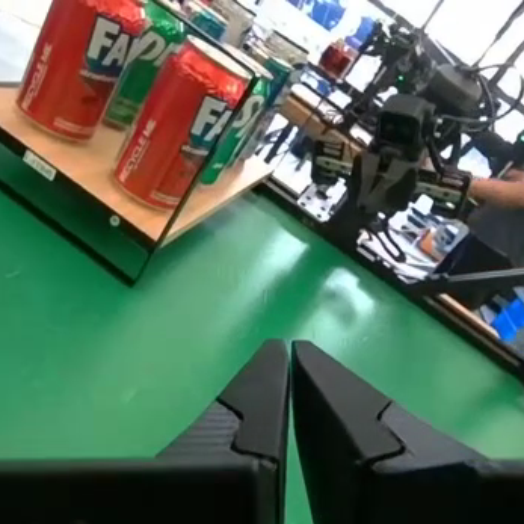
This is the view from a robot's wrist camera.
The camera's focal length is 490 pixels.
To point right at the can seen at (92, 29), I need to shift 12.3 cm to the left and 10.5 cm up.
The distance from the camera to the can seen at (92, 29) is 35.9 cm.
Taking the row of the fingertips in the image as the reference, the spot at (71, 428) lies below it.
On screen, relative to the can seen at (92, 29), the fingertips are lower.
